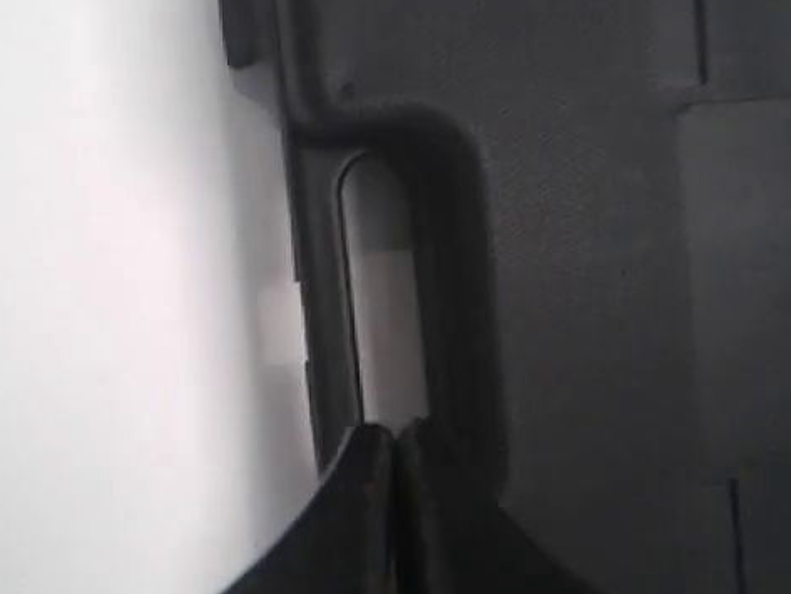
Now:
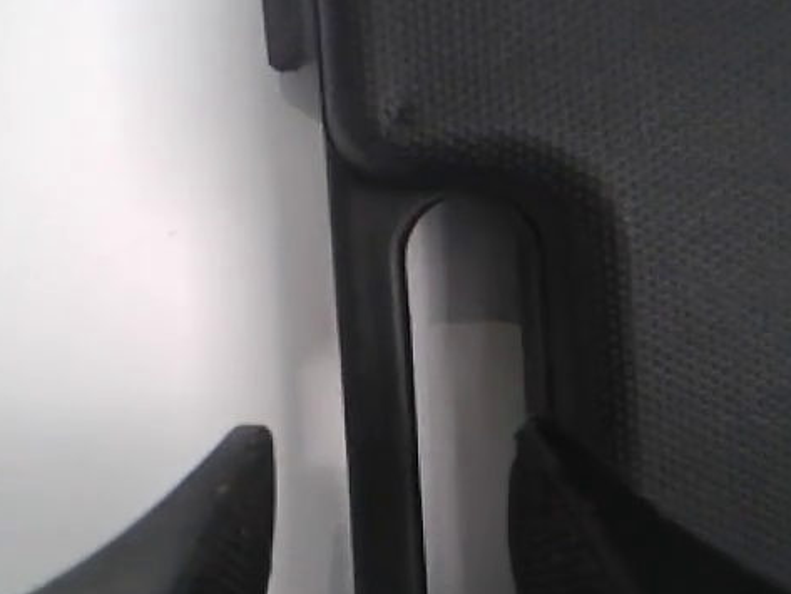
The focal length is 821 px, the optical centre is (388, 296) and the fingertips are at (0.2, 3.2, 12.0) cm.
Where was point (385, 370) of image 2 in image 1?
[332, 289]
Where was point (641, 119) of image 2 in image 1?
[492, 86]
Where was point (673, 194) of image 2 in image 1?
[511, 138]
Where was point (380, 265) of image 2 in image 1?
[326, 205]
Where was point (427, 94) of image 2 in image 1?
[361, 72]
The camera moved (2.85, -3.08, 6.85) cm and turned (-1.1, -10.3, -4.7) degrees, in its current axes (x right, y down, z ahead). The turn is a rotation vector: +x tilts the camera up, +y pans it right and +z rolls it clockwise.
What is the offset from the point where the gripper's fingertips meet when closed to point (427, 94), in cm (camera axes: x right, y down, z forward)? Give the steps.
In image 1: (361, 72)
Lens distortion: small
With the camera's turn undone = (361, 72) rotated by (1.1, 10.3, 4.7) degrees = (529, 57)
Disparity in x = 529 - 427 = 102 px
Pixels from centre = 529 - 388 = 141 px
Depth = (focal length · move right - pixels from centre · move ahead) / disparity = (821 · 2.85 - 141 · 6.85) / 102 = (2339.85 - 965.85) / 102 = 1374 / 102 = 13.5 cm
Right of the camera = (x - centre x) · depth / focal length = (427 - 388) · 13.5 / 821 = 0.6 cm
Down from the camera = (y - centre y) · depth / focal length = (94 - 296) · 13.5 / 821 = -3.3 cm
Offset = (right, down, depth) - fingertips = (0.6, -3.3, 13.5) - (0.2, 3.2, 12.0) = (0.4, -6.5, 1.5) cm
Between the fingers? no
